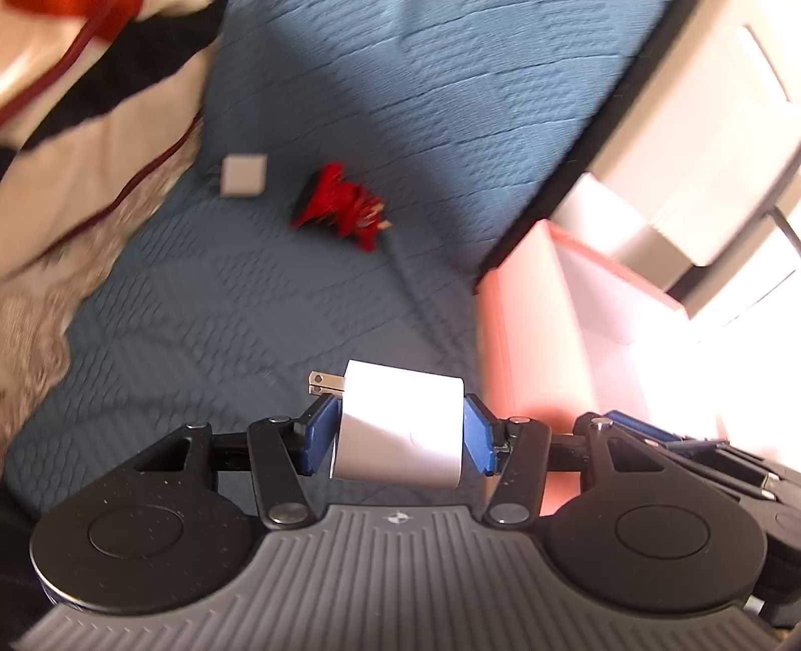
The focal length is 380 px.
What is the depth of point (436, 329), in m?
0.36
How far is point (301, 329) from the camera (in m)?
0.30
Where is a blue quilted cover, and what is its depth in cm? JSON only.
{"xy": [211, 326], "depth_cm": 26.1}
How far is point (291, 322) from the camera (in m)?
0.30
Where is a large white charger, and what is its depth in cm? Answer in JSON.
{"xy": [401, 431], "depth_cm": 13.3}
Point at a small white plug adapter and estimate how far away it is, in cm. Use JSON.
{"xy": [243, 176], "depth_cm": 32.9}
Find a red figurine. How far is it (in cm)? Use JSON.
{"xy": [346, 208], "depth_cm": 34.2}
